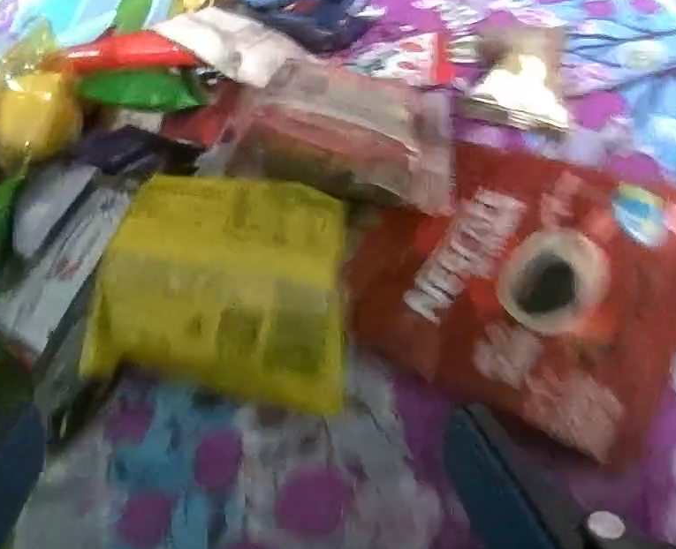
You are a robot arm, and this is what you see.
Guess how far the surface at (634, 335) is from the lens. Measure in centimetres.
That's 12.6 centimetres.
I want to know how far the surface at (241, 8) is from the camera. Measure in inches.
Somewhere near 10.7 inches.
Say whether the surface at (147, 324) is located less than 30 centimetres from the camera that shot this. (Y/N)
Y
